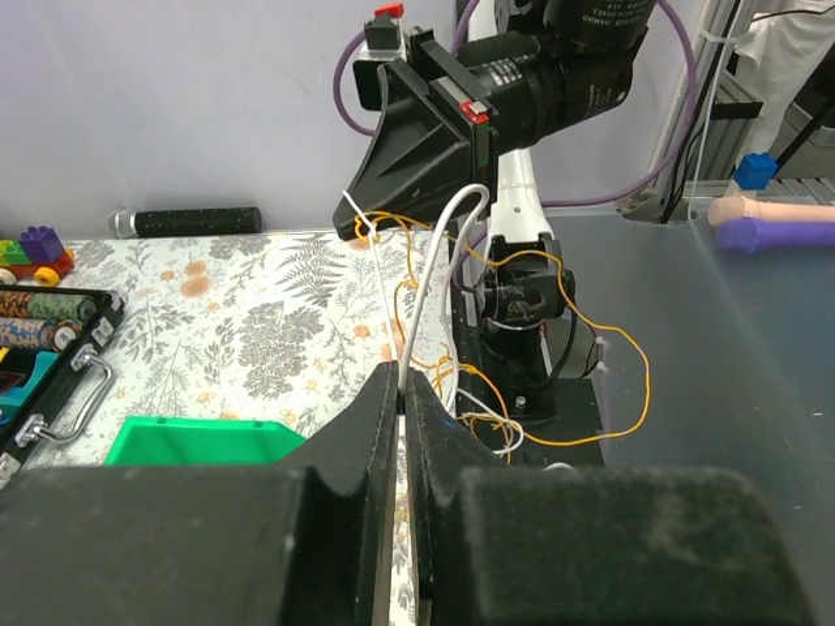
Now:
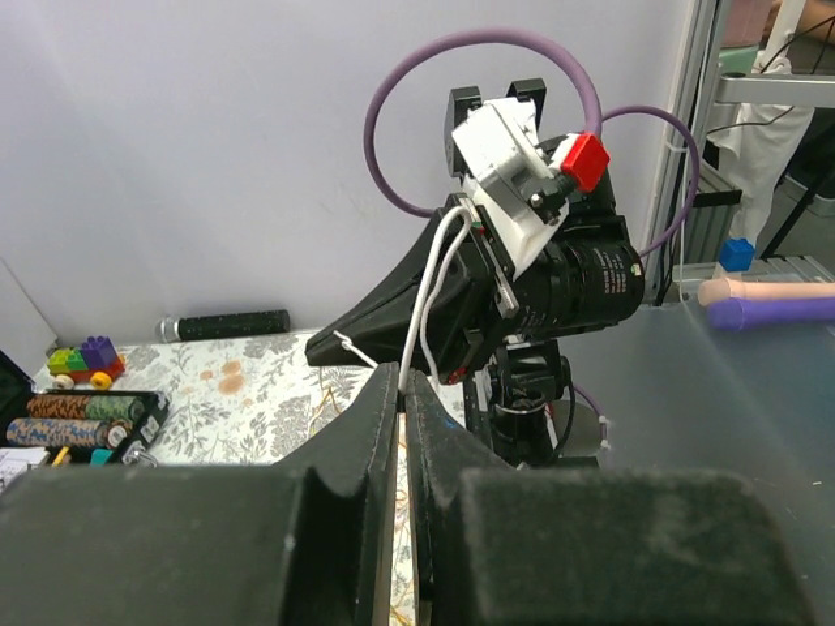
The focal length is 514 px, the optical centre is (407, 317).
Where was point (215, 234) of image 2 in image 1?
[175, 112]
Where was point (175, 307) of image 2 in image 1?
[131, 199]
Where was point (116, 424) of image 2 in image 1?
[64, 325]
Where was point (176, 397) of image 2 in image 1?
[133, 298]
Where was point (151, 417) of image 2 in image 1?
[104, 319]
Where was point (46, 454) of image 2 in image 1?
out of view
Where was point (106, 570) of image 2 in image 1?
on the gripper
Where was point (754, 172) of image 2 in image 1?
[771, 87]
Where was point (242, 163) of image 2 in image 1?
[204, 24]
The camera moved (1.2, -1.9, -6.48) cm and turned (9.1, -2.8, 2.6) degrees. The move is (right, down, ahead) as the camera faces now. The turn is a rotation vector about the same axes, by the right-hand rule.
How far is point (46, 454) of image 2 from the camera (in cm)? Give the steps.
Same point in image 1: out of view, so can't triangulate
Depth: about 65.6 cm
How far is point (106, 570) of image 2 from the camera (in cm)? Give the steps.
Same point in image 1: it moves with the camera, so can't triangulate
Depth: about 3.0 cm
